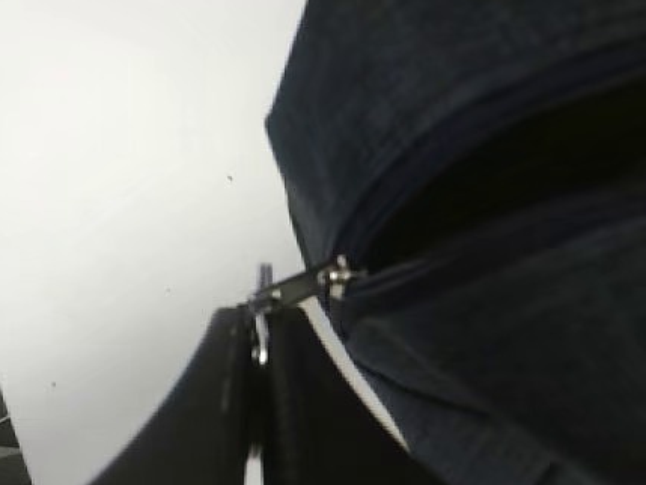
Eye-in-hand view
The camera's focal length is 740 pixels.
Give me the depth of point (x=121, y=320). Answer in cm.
Somewhere near 27.7 cm.

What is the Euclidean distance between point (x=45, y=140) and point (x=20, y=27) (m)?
It's about 0.068 m.

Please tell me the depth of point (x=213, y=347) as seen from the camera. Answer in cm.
10.1 cm.

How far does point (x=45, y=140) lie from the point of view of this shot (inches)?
Looks like 12.3 in.

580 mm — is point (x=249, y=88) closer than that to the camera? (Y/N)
Y

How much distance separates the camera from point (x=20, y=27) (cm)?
I'd say 33.8 cm.

